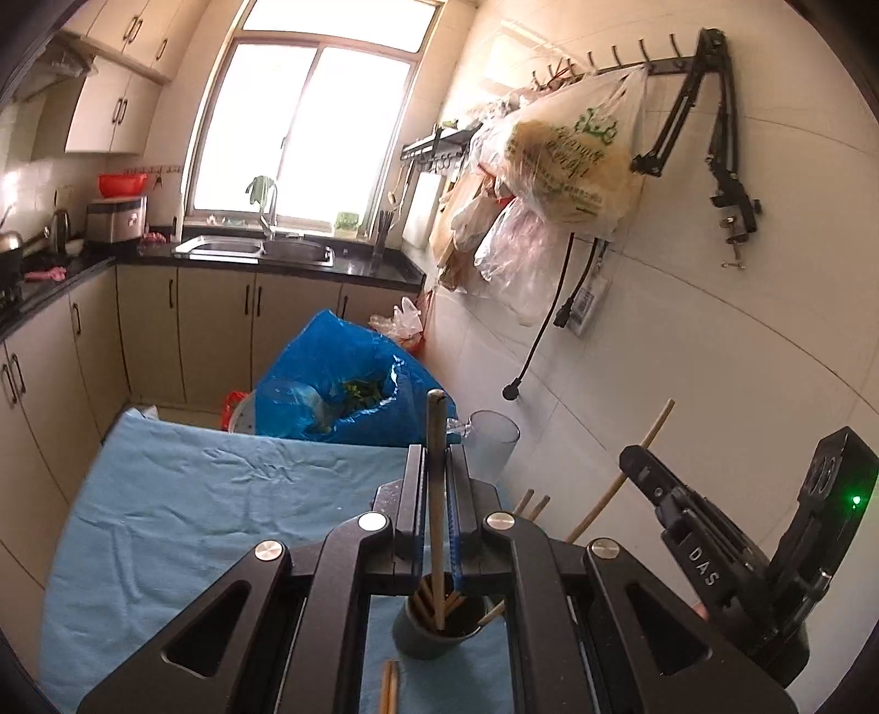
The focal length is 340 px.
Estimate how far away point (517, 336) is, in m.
0.776
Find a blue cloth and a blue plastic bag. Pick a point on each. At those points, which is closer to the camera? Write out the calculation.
Blue cloth: at (172, 502), depth ≈ 33.6 cm
Blue plastic bag: at (309, 397), depth ≈ 74.4 cm
Depths: 33.6 < 74.4
Closer: blue cloth
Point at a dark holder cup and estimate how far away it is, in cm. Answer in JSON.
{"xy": [416, 638], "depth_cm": 25.3}
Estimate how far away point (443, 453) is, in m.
0.117
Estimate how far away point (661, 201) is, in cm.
40.8
